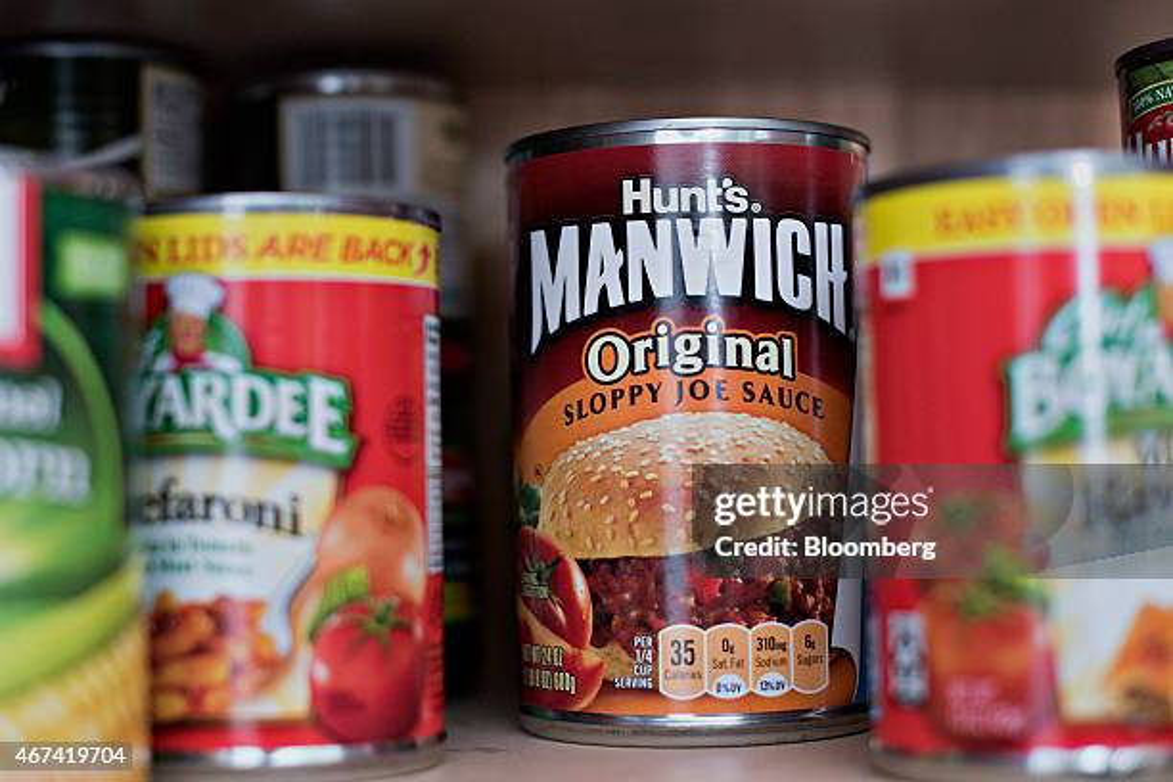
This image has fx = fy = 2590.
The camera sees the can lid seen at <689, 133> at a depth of 58.3cm.
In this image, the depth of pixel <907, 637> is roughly 52.2cm.
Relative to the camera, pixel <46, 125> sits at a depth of 63.9cm.
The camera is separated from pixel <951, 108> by 72.6cm.
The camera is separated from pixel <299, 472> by 53.6cm.
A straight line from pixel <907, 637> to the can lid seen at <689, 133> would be 13.1cm long.
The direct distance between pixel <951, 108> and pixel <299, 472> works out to 26.8cm.
